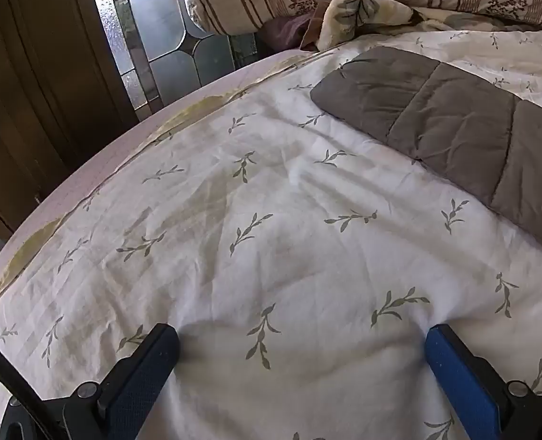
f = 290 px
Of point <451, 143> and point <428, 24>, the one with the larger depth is point <428, 24>.
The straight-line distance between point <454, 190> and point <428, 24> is 29.7 cm.
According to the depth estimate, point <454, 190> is 13.7 cm from the camera.
